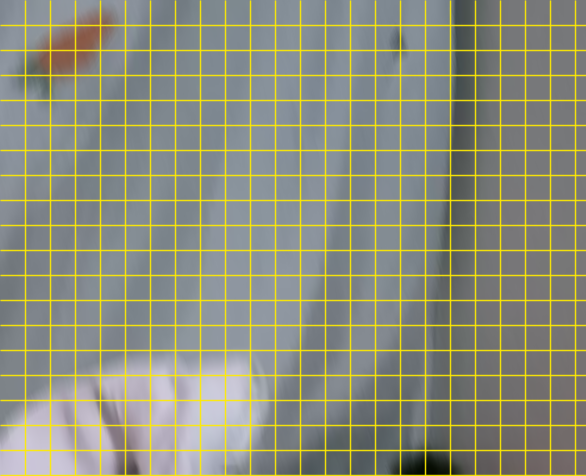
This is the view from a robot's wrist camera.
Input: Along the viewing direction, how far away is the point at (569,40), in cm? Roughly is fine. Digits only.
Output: 50
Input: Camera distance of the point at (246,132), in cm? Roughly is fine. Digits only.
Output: 47
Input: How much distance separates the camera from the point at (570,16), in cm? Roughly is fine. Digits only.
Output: 49
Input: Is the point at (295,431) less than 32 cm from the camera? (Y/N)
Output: N
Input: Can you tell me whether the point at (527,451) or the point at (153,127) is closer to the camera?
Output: point at (153,127)
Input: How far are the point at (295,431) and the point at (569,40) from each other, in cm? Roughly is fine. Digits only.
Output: 39
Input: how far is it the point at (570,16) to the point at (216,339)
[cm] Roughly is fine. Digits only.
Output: 38
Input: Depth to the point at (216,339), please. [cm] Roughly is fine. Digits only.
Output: 48
